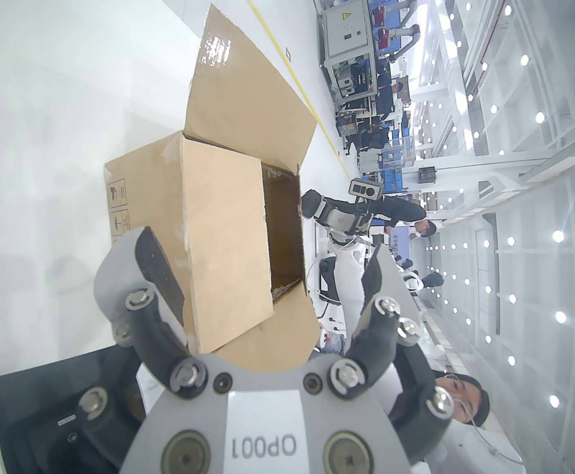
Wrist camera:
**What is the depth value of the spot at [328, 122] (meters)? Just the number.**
4.19

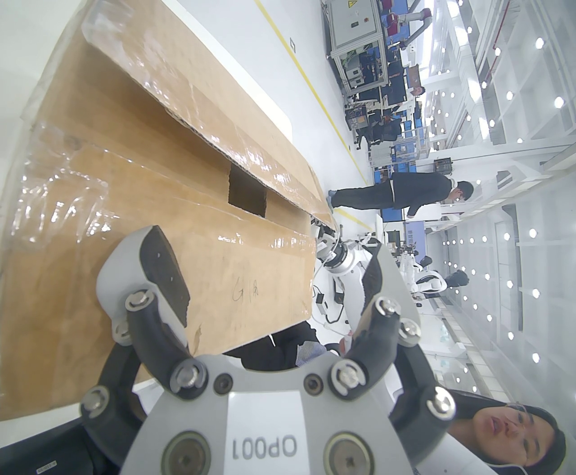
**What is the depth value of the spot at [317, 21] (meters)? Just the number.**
3.27

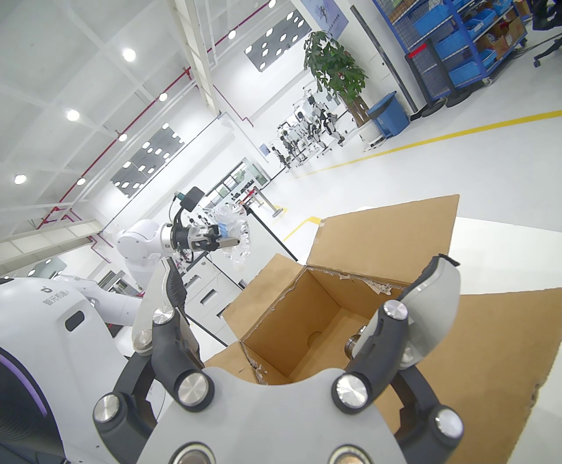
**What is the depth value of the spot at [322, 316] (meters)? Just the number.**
0.53

